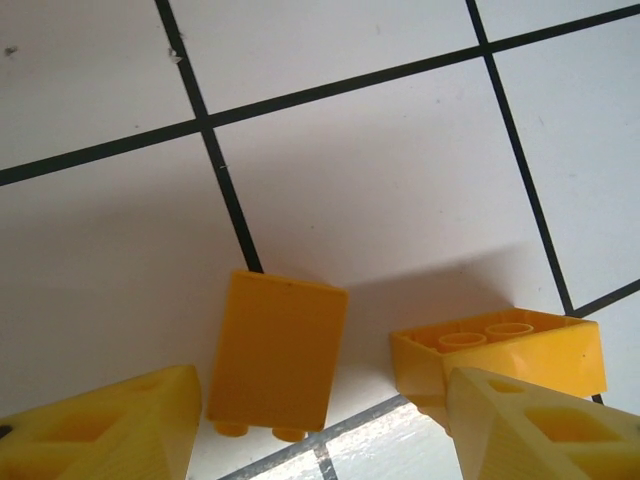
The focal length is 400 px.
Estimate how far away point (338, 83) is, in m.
0.124
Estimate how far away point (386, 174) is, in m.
0.127
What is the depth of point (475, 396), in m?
0.080
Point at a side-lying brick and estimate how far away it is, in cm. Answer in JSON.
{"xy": [275, 355], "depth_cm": 10.2}
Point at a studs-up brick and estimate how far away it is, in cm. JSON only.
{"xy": [500, 350], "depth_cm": 10.2}
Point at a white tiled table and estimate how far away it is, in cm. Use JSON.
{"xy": [351, 150], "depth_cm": 12.4}
